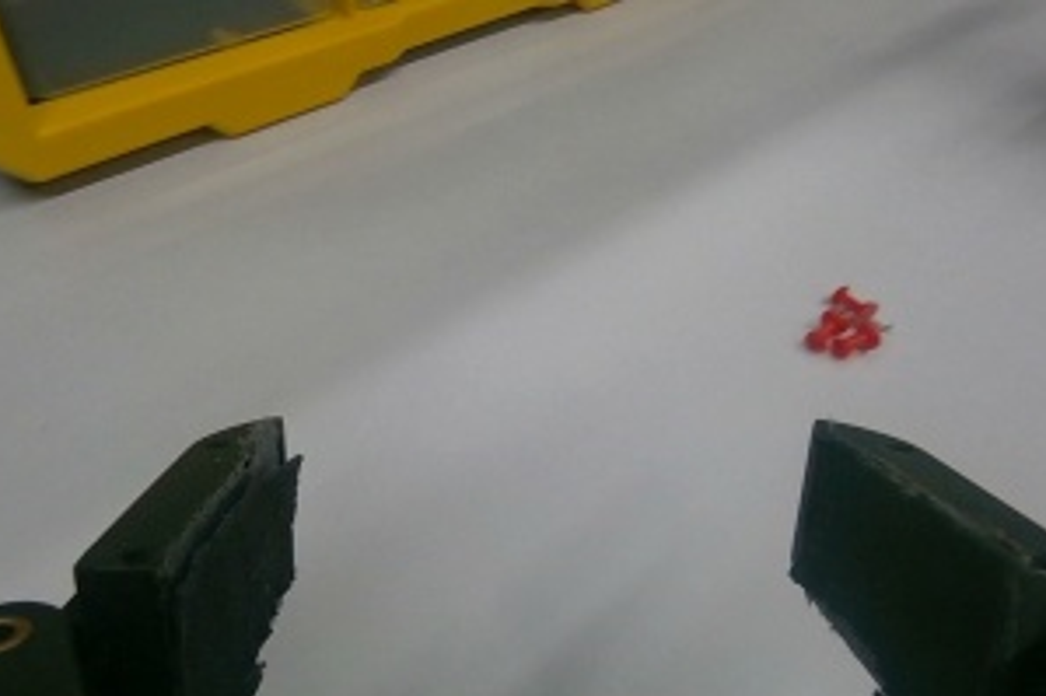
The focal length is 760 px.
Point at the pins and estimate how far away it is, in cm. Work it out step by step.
Position in the image: (844, 327)
Opposite edges: (821, 314), (876, 346)
Span in pixels = sqrt((876 - 821)^2 + (346 - 314)^2) = 64 px
Real span: about 1.9 cm
Depth = focal length * real span / span in pixels = 760 * 1.9 / 64 = 22.6 cm
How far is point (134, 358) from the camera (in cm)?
21.3
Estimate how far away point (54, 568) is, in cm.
17.4
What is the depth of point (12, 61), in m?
0.215
